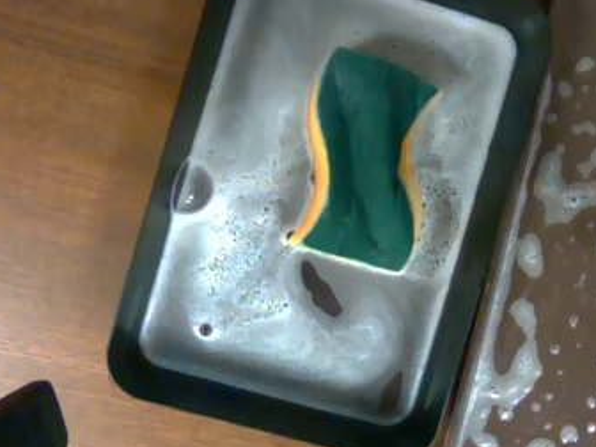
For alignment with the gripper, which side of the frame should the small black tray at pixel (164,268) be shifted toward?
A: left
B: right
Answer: B
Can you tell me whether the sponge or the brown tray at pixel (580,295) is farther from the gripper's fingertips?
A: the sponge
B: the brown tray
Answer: B
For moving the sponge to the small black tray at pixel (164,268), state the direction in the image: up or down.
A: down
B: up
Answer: A
